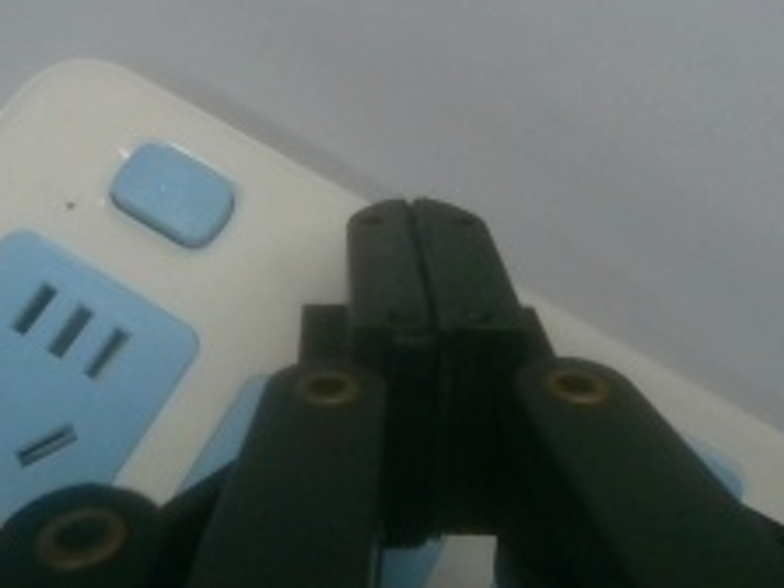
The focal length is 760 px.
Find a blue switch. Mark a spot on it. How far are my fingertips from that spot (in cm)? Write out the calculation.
Where the fingertips would meet: at (401, 257), depth ~ 11.2 cm
Blue switch: at (169, 194), depth ~ 11.7 cm
Ahead = object depth - fingertip depth = 11.7 - 11.2 = 0.5 cm
Right of the fingertips ~ -3.5 cm
Down from the fingertips ~ -0.9 cm
Distance = sqrt(ahead**2 + right**2 + down**2) = sqrt(0.5**2 + (-3.5)**2 + (-0.9)**2) = 3.6 cm
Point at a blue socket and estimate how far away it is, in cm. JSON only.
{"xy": [33, 372], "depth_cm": 10.6}
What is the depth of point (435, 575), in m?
0.08
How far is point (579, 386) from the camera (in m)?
0.07
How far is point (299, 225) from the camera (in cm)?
11.8
